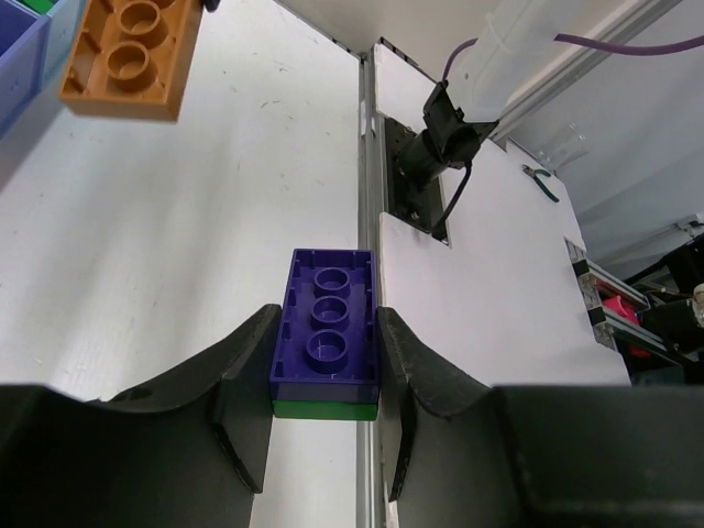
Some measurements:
**Looking at this photo, would you say the surface at (516, 42) is nearer to the camera than the surface at (283, 63)?**
yes

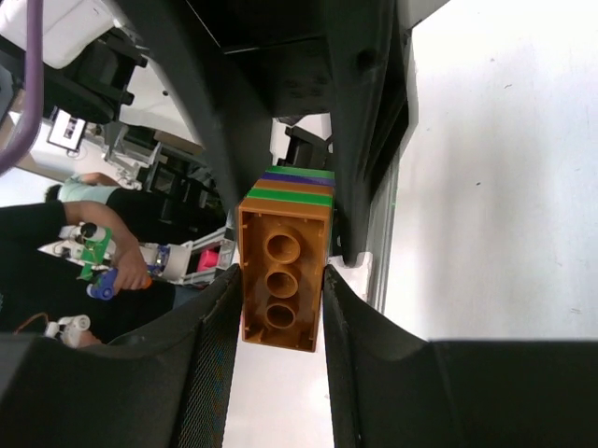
**Looking at this photo, would you say the surface at (296, 85) is nearer to the camera than the surface at (483, 289)?**
yes

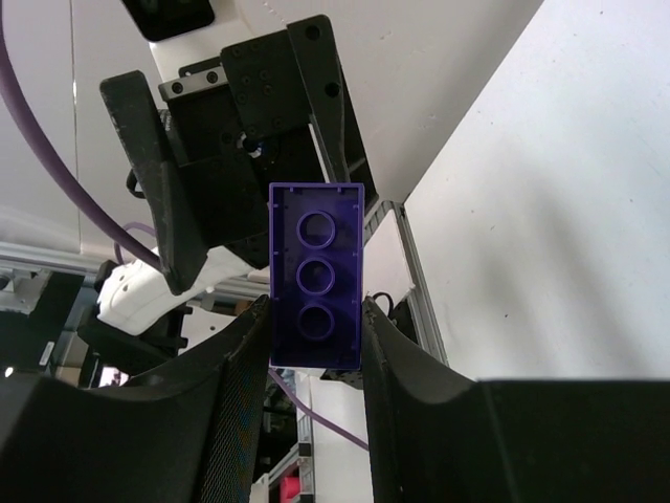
**Looking at this photo, would you say the surface at (621, 236) is nearer to the camera than the surface at (37, 203)?**
yes

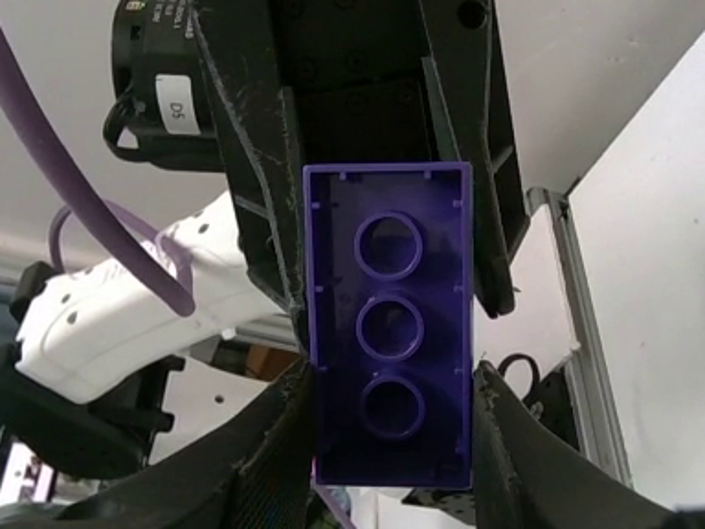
**Looking at this photo, would you say the surface at (447, 395) is nearer to the camera than the surface at (8, 259)?**
yes

